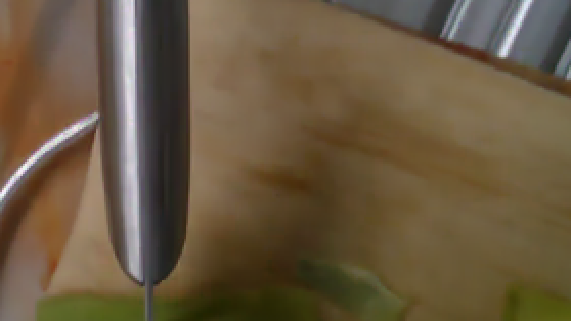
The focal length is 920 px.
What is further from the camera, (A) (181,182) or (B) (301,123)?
(B) (301,123)

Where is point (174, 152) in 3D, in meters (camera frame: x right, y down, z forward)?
(-0.020, -0.001, 0.164)

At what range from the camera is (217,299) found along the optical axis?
295 millimetres

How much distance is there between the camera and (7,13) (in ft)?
0.986

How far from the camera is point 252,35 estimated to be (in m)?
0.288

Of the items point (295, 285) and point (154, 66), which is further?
point (295, 285)

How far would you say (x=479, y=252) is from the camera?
30.2cm

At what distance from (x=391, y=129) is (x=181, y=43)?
0.466 ft

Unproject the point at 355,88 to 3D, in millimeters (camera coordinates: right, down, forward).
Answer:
(21, -22, 292)

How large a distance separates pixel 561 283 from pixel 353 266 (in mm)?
64

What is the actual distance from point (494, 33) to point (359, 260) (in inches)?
3.41

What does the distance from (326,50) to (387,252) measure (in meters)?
0.067

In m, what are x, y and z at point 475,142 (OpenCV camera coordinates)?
(0.058, -0.006, 0.297)

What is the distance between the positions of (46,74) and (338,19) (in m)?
0.099

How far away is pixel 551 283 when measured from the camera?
305mm

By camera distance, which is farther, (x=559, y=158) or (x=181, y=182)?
(x=559, y=158)

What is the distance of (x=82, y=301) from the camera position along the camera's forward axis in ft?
0.973

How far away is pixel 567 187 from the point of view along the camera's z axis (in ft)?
0.986

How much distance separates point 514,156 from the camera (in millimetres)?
298

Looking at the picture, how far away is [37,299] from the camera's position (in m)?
0.315

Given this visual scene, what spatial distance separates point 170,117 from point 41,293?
0.571ft
